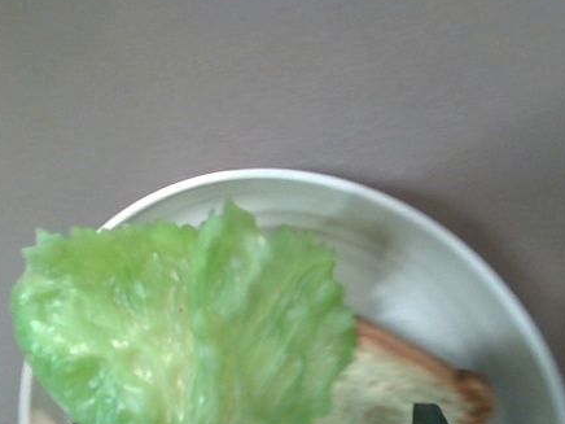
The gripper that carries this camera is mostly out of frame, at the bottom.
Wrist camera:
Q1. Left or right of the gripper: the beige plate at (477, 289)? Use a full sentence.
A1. To reach the beige plate at (477, 289), the hand has to go right.

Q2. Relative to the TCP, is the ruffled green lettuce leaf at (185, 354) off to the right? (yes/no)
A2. No

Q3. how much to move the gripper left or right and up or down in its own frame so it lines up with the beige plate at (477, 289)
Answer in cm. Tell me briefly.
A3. Shift 6.9 cm right and 4.0 cm up.

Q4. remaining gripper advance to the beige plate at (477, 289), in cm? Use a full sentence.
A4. Along the gripper's pointing direction, the beige plate at (477, 289) lies ahead of the fingertips by 0.8 cm.

